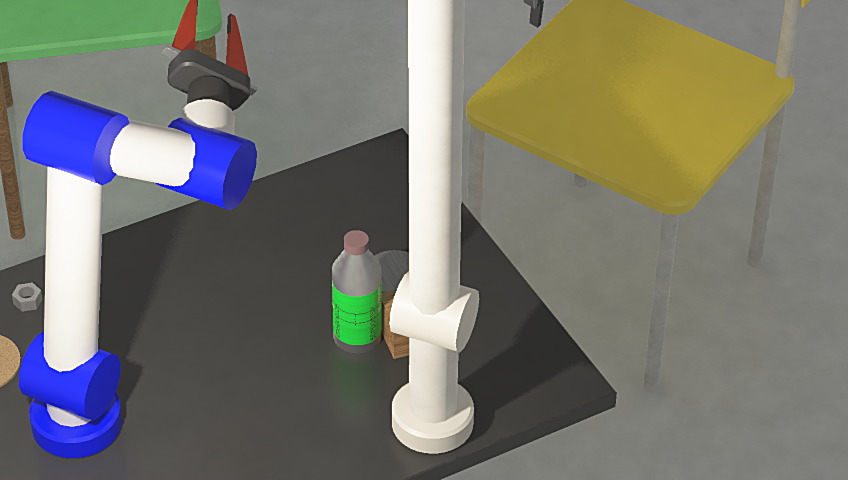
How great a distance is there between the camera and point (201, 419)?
112.44 inches

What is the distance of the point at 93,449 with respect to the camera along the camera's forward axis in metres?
2.804

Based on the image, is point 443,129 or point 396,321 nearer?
point 443,129

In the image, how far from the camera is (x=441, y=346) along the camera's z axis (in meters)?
2.699

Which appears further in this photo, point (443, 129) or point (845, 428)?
point (845, 428)

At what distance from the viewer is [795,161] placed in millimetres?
4579

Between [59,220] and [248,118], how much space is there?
2.033 m

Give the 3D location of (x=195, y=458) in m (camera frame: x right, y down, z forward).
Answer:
(-0.273, 0.261, 2.812)

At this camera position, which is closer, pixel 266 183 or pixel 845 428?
pixel 266 183

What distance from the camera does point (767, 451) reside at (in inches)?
159.38

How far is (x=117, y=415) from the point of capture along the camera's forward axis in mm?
2817

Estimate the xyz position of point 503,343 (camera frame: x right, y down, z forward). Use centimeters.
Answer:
(10.0, 13.0, 295.1)

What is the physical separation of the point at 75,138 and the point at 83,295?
0.705 ft

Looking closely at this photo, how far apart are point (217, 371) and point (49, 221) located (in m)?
0.363

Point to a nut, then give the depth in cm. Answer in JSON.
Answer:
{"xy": [25, 292], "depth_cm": 299.7}

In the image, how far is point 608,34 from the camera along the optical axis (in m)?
4.128

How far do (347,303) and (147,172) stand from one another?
1.198 feet

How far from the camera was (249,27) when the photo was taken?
485.7cm
